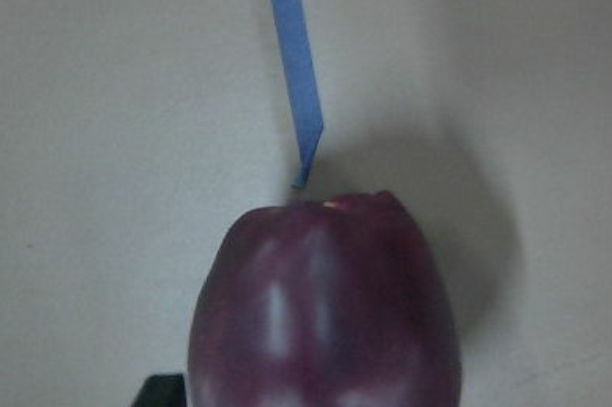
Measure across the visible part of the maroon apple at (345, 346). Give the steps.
Real size ≈ 7.8 cm
Opposite edges: (190, 346), (458, 346)
Apparent size = 458 - 190 = 268 px
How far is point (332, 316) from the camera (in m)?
0.195
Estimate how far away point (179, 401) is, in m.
0.140
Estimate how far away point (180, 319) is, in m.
0.265
